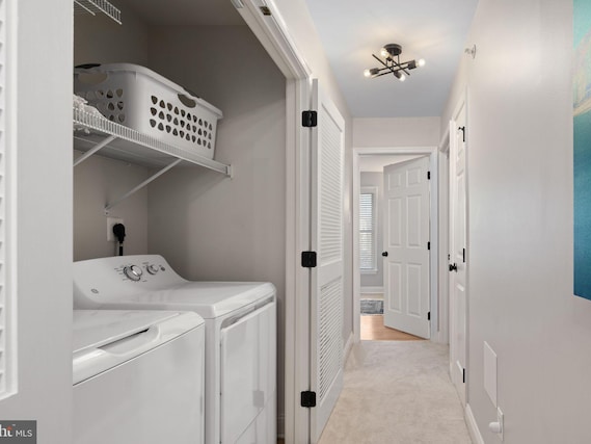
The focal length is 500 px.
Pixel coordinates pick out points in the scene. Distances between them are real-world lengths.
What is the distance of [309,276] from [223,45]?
136 centimetres

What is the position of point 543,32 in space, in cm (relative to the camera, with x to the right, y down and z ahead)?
(75, -57, 149)

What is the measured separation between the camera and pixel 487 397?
241 cm

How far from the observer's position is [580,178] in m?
1.09

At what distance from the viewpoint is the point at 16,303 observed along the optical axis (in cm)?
63

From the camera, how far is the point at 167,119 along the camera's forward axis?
7.05ft

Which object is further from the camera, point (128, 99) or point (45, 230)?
point (128, 99)

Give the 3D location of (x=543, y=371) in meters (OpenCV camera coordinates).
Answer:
(0.75, 0.45, 1.49)

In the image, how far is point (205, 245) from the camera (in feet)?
9.01

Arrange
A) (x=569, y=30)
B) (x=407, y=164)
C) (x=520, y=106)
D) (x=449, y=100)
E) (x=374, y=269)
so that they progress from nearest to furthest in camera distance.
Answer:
1. (x=569, y=30)
2. (x=520, y=106)
3. (x=449, y=100)
4. (x=407, y=164)
5. (x=374, y=269)

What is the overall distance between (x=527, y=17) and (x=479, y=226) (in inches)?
47.2

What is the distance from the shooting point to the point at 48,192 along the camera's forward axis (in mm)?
685

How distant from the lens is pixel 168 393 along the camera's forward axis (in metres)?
1.38

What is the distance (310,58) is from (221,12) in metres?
0.57

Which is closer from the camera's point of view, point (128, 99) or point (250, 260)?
point (128, 99)

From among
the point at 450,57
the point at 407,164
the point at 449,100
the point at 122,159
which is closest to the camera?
the point at 122,159

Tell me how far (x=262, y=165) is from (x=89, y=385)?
182 cm

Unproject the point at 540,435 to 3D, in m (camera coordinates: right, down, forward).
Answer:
(0.75, 0.65, 1.51)

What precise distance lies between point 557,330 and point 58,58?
136cm

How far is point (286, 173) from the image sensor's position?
8.71 feet

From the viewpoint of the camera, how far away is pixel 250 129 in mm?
2725

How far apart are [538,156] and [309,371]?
5.49 ft
